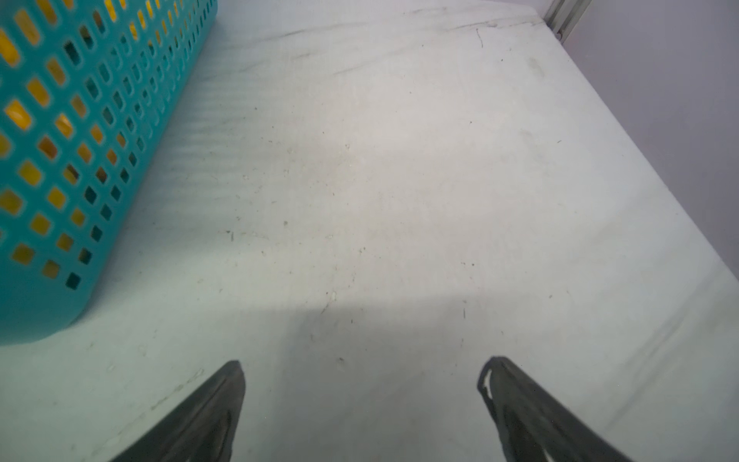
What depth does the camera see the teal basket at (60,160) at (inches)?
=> It's about 3.9 inches away.
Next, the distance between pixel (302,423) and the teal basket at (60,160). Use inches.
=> I'd say 5.4 inches.
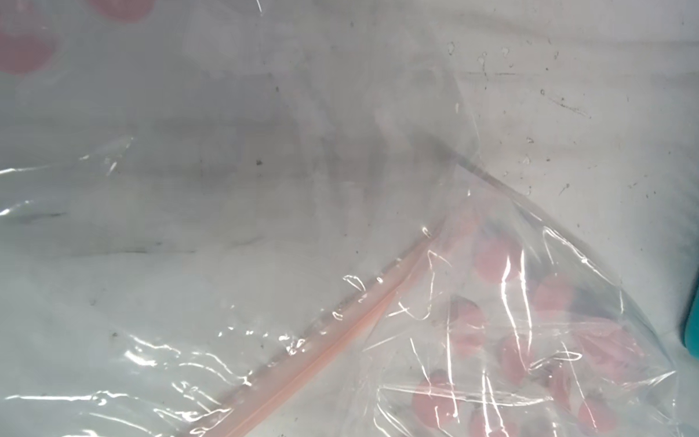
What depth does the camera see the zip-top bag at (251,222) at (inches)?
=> It's about 6.8 inches away.
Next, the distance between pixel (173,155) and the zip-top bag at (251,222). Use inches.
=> I'd say 1.5 inches.
